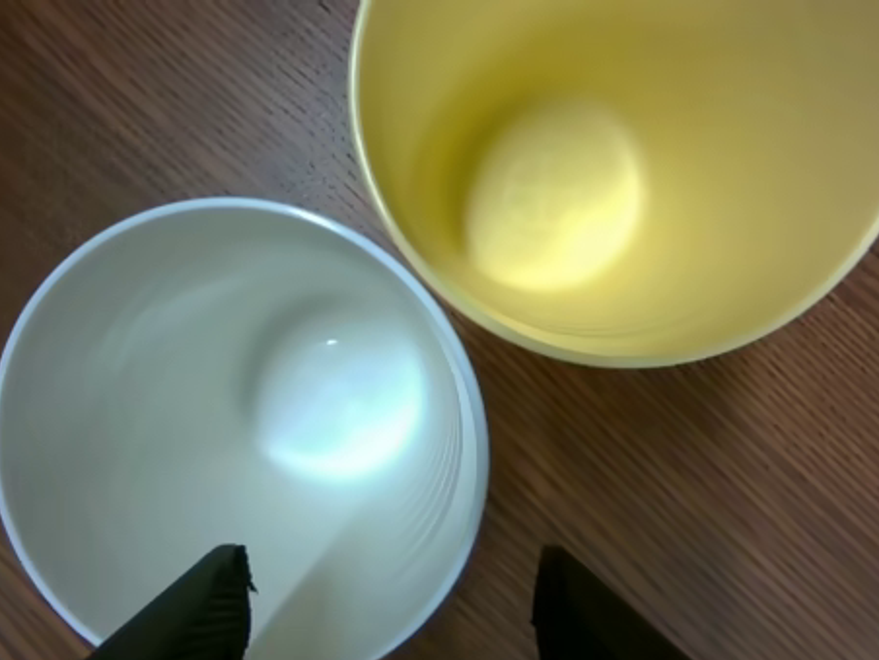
If the gripper were to line up with the white cup at column 240, row 439, would it shift left or right? Tell me briefly.
Answer:
Should be left.
Does reaching the yellow cup at column 640, row 176 mean moving the hand left or right? Tell me briefly.
Answer:
That's right.
remaining fingertip advance to the yellow cup at column 640, row 176? Tell me briefly.
Answer:
9.6 cm in the pointing direction.
